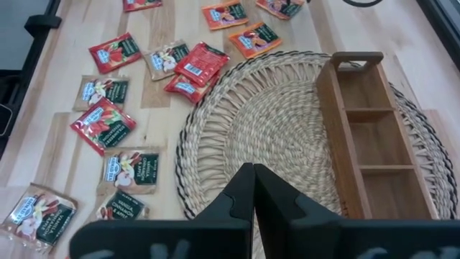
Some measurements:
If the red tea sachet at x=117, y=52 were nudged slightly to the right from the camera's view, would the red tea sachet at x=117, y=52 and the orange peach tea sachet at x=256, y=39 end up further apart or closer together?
closer together
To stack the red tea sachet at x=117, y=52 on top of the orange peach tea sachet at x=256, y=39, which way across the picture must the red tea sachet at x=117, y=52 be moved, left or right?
right
